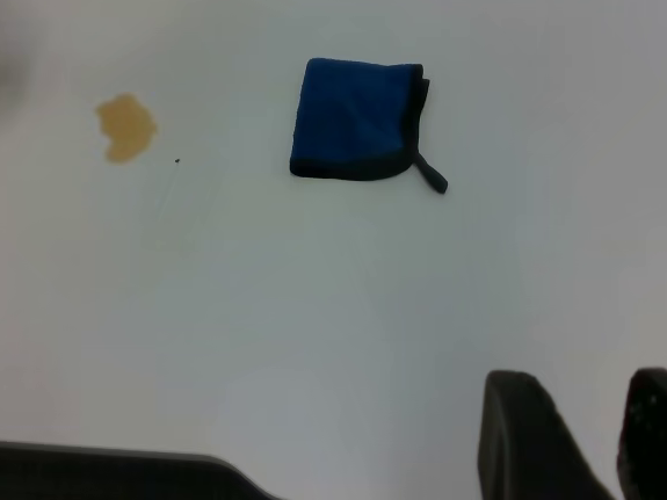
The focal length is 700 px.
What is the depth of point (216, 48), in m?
0.663
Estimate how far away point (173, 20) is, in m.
0.686
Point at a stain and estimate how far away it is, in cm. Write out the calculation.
Location: (127, 123)
Endpoints: (107, 136), (151, 114)
Apparent size = √((151 - 107)² + (136 - 114)²) = 49 px
Physical size ≈ 4.2 cm
Depth = focal length · physical size / apparent size = 700 · 4.2 / 49 = 60.0 cm
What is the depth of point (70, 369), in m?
0.499
